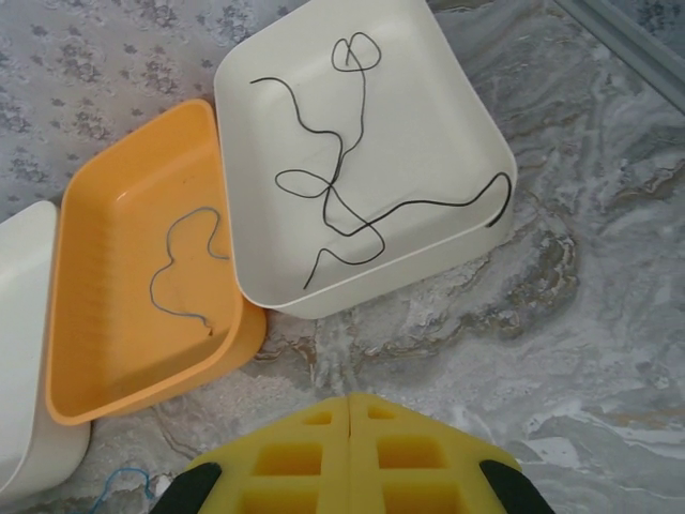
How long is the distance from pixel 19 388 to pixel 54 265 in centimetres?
19.3

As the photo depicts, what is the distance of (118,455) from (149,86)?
17.29 inches

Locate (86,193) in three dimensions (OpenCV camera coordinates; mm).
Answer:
(-354, -88, 569)

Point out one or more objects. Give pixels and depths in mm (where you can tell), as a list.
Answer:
- thin grey cable (171,260)
- orange tray (107,321): 511 mm

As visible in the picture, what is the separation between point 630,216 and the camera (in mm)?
338

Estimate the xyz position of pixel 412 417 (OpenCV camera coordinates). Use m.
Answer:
(0.013, 0.030, 0.079)

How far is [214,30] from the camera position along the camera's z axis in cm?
49.7

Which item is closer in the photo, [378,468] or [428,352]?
[378,468]

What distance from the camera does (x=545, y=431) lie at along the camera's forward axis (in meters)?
0.31

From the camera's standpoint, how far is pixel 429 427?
74 millimetres

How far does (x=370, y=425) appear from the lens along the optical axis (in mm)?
76

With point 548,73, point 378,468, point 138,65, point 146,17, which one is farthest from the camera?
point 138,65

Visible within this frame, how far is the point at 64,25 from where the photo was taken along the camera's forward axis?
1.456ft

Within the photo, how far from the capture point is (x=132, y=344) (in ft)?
1.62

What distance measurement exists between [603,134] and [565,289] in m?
0.15

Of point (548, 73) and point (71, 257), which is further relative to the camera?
point (71, 257)

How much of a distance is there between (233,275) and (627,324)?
0.32 meters

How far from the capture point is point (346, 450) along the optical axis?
0.07 meters
